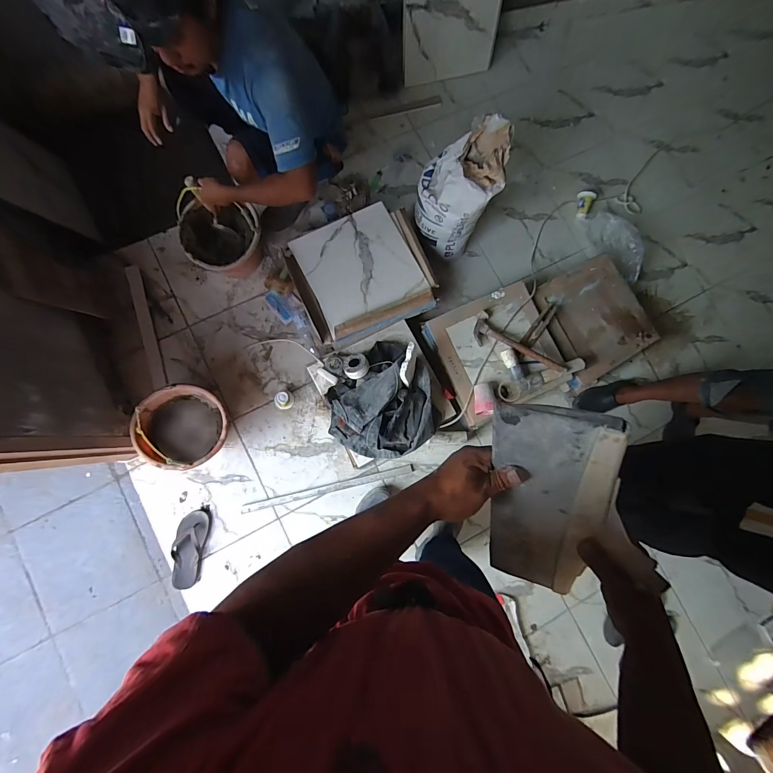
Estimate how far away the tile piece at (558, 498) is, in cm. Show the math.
Edges: (559, 406), (559, 594)
True size across the view: about 23.4 cm
Apparent size = 594 - 406 = 188 px
Focal length: about 360 px
Distance from the camera = focal length * true size / apparent size = 360 * 23.4 / 188 = 44.8 cm
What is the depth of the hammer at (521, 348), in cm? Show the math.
Edges: (478, 314), (564, 372)
True size across the view: about 35.6 cm
Apparent size = sqrt((564 - 478)^2 + (372 - 314)^2) = 104 px
Distance from the camera = focal length * true size / apparent size = 360 * 35.6 / 104 = 123.2 cm
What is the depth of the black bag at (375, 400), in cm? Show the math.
Edges: (387, 340), (386, 459)
True size across the view: about 39.4 cm
Apparent size = sqrt((387 - 386)^2 + (459 - 340)^2) = 119 px
Distance from the camera = focal length * true size / apparent size = 360 * 39.4 / 119 = 119.2 cm
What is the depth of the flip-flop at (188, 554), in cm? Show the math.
Edges: (198, 509), (180, 590)
True size across the view: about 28.5 cm
Apparent size = sqrt((198 - 180)^2 + (590 - 509)^2) = 83 px
Distance from the camera = focal length * true size / apparent size = 360 * 28.5 / 83 = 123.6 cm
